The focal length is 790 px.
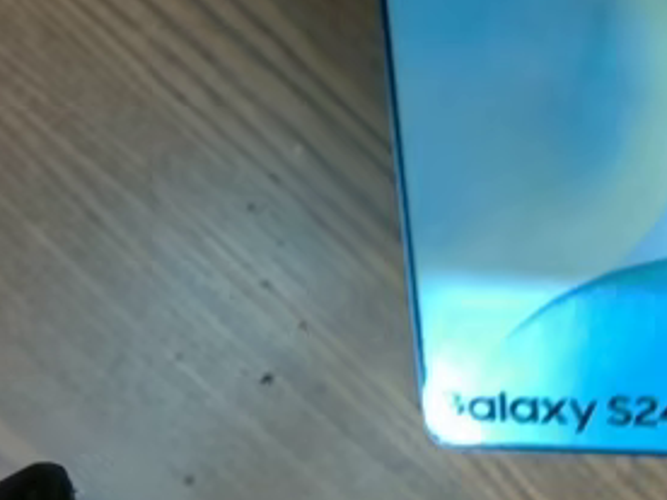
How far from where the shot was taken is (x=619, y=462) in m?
0.205

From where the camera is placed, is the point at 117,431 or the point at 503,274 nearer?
the point at 503,274

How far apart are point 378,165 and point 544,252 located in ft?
0.150

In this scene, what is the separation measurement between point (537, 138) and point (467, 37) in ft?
0.088

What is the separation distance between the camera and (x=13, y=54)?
210 millimetres

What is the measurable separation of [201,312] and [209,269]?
0.014m

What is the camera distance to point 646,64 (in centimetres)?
15.5

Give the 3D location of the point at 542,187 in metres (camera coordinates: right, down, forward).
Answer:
(0.047, -0.014, 0.172)

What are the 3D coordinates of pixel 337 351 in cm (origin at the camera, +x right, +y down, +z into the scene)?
(0.2, 2.8, 21.7)

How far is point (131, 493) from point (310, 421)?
7.0 centimetres

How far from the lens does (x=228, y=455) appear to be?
24.4 cm

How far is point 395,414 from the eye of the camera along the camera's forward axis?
0.220m

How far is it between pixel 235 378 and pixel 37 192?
2.87 inches

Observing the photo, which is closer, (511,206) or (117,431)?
(511,206)

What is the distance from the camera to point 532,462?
21.3cm

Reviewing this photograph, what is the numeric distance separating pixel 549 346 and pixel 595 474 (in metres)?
0.048

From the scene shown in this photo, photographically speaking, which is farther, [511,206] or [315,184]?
[315,184]

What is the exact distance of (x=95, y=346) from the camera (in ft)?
0.790

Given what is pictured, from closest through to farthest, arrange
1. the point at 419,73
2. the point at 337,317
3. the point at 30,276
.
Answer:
the point at 419,73 < the point at 337,317 < the point at 30,276

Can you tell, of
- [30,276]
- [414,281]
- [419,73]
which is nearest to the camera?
[419,73]

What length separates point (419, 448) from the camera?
0.730ft

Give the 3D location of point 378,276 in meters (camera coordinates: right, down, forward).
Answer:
(0.012, 0.007, 0.204)

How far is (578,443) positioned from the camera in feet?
0.646
